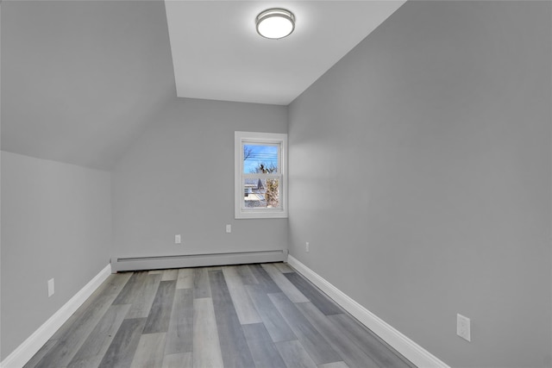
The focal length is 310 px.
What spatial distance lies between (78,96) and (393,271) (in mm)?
2409

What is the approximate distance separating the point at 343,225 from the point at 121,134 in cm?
250

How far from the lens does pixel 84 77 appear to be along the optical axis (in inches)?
74.9

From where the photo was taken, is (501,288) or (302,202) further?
(302,202)

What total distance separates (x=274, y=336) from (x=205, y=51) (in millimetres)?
2449

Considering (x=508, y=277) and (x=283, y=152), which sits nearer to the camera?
(x=508, y=277)

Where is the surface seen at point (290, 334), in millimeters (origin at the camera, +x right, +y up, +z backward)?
(106, -1119, -2316)

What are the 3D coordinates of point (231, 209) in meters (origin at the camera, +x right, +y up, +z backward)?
(-0.62, -0.36, -4.39)

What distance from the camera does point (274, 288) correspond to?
3.36 meters

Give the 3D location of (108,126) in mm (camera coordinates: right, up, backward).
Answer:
(-1534, 528, -2855)

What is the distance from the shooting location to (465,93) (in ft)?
5.30

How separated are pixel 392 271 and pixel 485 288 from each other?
2.34 ft

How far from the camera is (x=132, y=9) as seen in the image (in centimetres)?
181

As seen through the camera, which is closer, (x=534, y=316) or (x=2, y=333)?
(x=534, y=316)

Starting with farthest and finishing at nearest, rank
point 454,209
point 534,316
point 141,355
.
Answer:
1. point 141,355
2. point 454,209
3. point 534,316

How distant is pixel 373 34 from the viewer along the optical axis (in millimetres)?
2422

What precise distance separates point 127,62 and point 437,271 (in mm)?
2459

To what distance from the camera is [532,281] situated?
1300mm

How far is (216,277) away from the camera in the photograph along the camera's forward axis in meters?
3.77

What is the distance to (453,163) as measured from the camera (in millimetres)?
1694

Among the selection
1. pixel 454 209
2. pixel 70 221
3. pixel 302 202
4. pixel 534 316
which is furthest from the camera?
pixel 302 202

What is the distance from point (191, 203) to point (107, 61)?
2484 mm

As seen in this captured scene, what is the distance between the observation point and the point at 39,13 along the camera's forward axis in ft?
4.18
